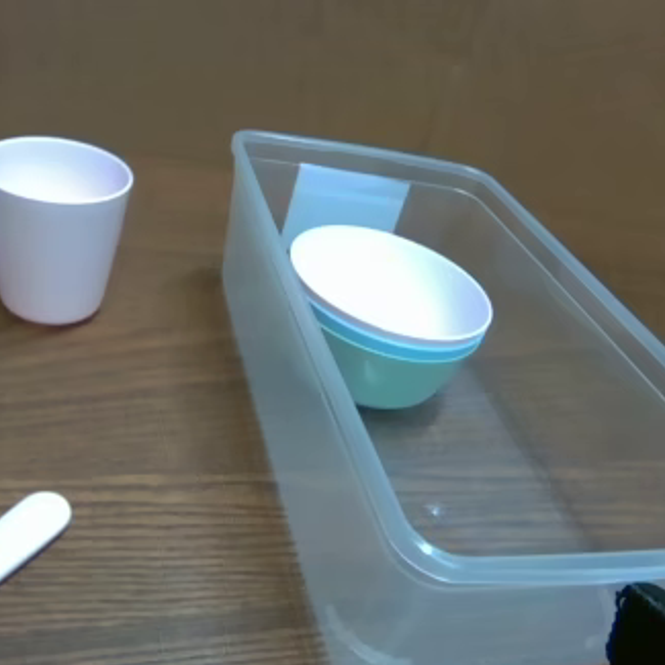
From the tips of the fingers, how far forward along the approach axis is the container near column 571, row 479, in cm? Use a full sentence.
To be level with the container near column 571, row 479, the gripper must still advance 22.9 centimeters.
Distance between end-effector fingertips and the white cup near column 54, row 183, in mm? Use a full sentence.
The Euclidean distance from the gripper fingertips to the white cup near column 54, row 183 is 336 millimeters.
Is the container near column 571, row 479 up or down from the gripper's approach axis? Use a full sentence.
In the gripper frame, pointing straight at the container near column 571, row 479 requires the gripper to move down.
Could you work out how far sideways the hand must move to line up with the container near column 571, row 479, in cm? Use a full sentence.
Seen from the wrist camera, the container near column 571, row 479 is offset from the fingertips by 15.4 centimeters to the right.
